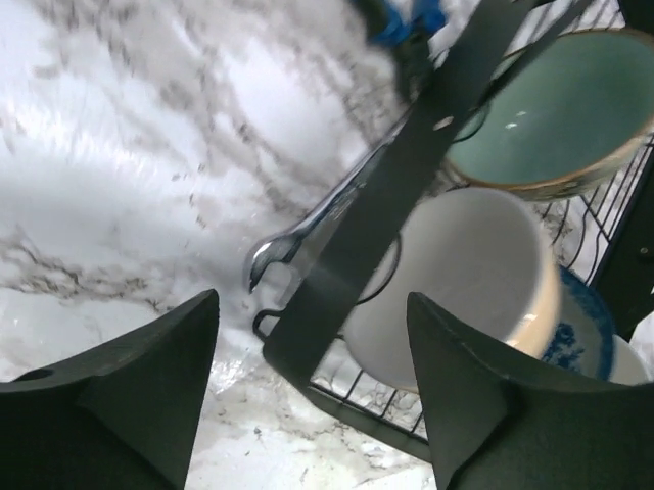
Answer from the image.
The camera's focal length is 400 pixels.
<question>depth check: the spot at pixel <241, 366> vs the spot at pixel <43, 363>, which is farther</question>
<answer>the spot at pixel <241, 366></answer>
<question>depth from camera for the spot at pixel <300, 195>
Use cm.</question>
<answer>24.0 cm</answer>
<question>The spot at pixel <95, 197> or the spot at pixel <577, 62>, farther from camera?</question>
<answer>the spot at pixel <577, 62></answer>
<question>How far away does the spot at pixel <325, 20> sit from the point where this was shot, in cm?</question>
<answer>23.1 cm</answer>
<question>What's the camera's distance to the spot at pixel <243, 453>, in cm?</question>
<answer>24.5 cm</answer>
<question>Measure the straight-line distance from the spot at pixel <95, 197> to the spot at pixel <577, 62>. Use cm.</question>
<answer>28.3 cm</answer>
